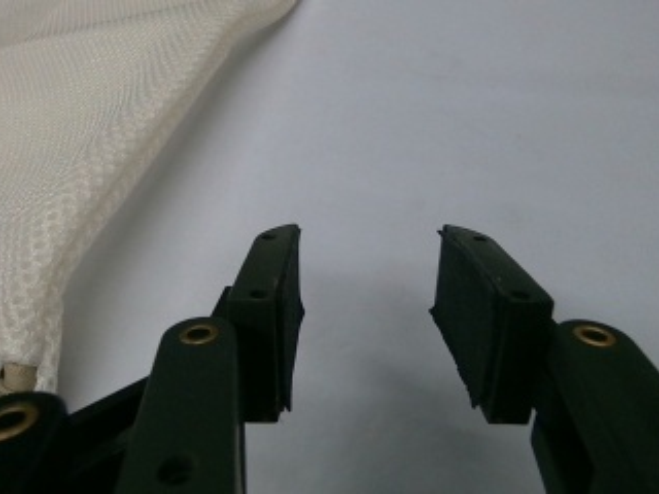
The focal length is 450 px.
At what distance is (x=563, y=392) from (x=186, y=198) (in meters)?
0.168

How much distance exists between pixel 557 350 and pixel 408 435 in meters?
0.069

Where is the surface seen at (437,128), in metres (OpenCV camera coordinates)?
(0.047, -0.051, 0.194)

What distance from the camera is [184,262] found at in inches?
6.86

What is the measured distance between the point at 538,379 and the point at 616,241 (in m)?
0.105

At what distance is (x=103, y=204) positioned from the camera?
0.151 m

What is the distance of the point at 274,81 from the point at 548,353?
19.7 centimetres

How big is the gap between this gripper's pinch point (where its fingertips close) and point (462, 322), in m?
0.028

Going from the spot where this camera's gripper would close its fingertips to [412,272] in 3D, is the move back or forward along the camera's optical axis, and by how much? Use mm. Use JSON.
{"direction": "forward", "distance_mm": 46}

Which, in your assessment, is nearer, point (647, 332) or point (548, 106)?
point (647, 332)

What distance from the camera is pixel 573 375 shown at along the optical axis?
0.211 feet

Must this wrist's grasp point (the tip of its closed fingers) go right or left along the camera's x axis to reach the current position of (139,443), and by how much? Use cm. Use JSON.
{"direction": "left", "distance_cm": 3.2}

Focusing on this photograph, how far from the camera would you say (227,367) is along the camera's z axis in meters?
0.065

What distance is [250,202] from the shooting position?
7.39 inches

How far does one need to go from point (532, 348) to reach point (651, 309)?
0.094 metres

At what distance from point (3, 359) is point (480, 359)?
127 mm

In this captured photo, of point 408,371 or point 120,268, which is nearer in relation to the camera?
point 408,371

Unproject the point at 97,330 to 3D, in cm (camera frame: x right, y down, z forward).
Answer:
(-8.4, 3.0, 16.2)

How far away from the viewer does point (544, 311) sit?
7.3 cm

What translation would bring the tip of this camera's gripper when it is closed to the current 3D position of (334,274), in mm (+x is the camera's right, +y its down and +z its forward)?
(-7, 1, 48)

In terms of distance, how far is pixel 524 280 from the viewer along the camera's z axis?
80mm

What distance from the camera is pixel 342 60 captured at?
0.229 m

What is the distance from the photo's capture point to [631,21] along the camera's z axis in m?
0.225

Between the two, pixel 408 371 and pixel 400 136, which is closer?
pixel 408 371

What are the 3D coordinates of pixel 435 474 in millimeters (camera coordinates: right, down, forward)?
(29, 62, 121)
